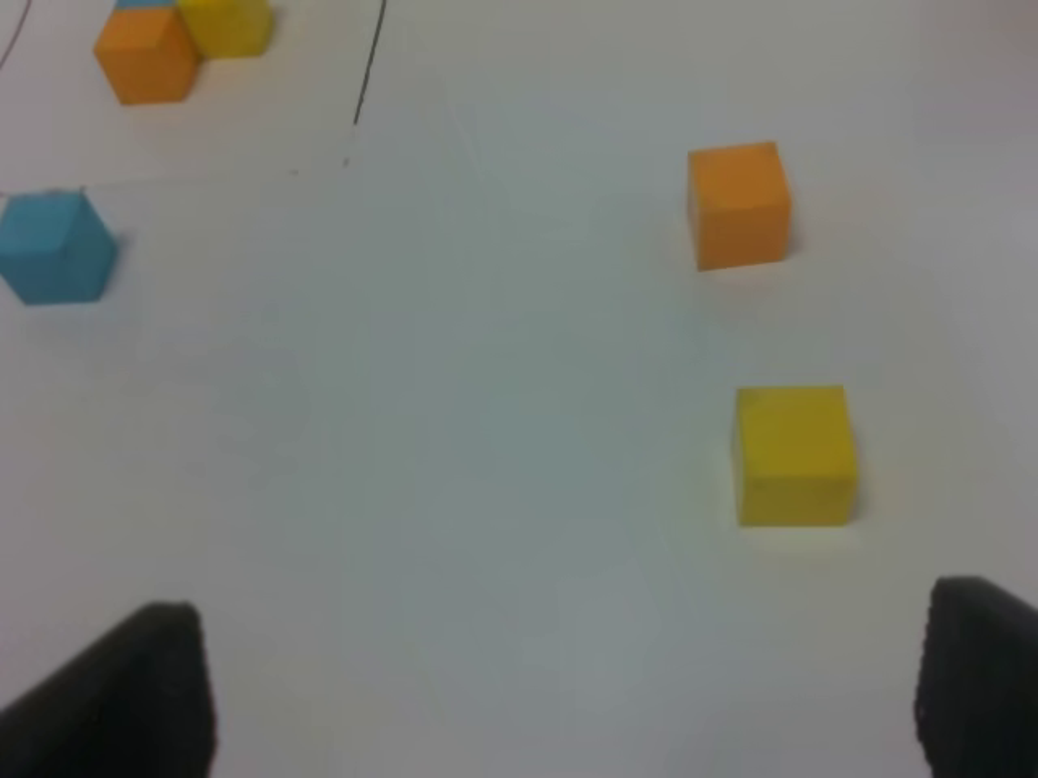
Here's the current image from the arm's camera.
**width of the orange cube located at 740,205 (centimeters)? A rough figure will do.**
4 cm.

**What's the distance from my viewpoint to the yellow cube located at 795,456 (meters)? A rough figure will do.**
0.34 m.

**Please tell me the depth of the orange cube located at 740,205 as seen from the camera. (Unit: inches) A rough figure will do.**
16 in.

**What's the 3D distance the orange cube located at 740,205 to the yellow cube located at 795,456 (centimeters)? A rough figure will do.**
13 cm.

